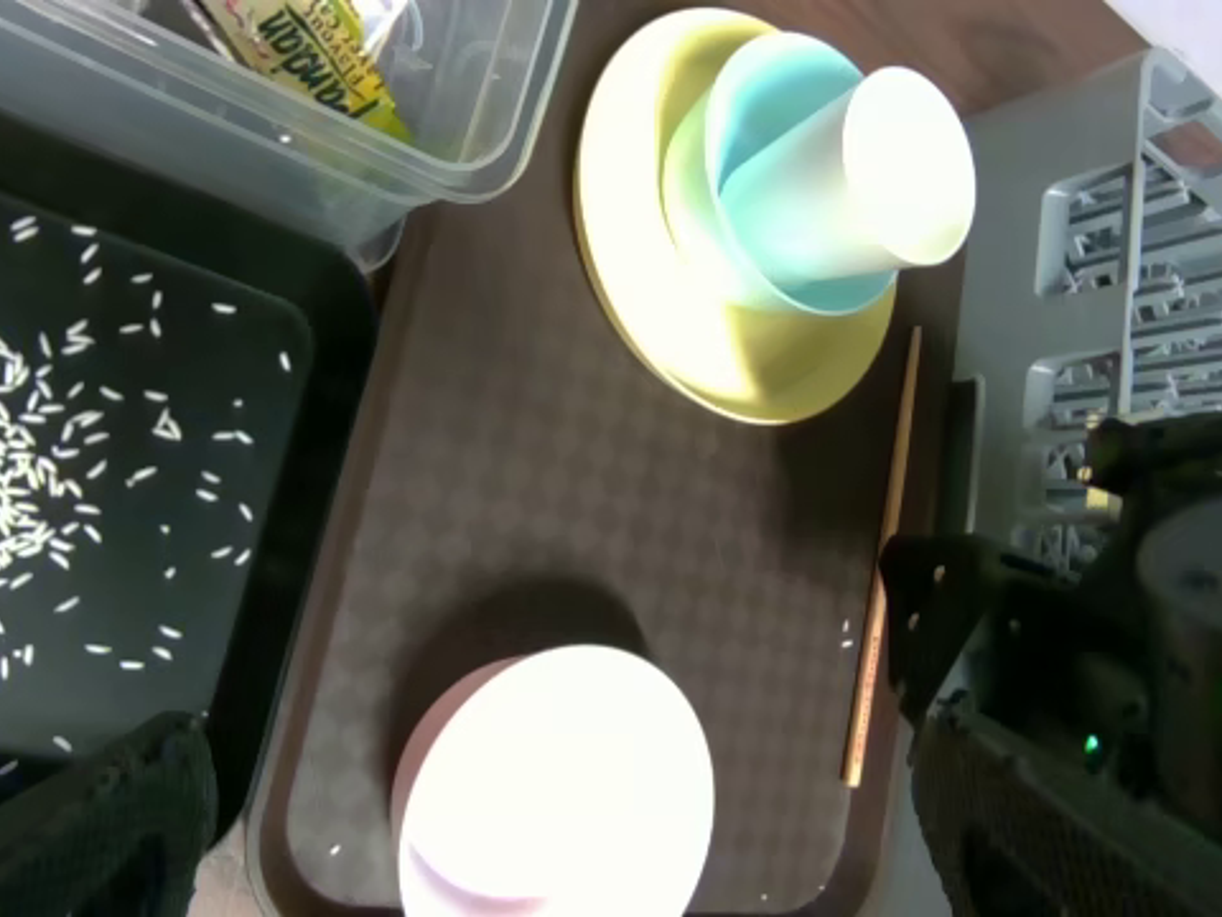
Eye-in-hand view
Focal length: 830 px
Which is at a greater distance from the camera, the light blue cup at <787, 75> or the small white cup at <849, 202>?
The light blue cup

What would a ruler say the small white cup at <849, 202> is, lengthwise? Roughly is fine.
10cm

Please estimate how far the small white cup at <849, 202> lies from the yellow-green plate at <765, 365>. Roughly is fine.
10cm

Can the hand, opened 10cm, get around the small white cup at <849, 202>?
Yes

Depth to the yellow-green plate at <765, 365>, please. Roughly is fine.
38cm

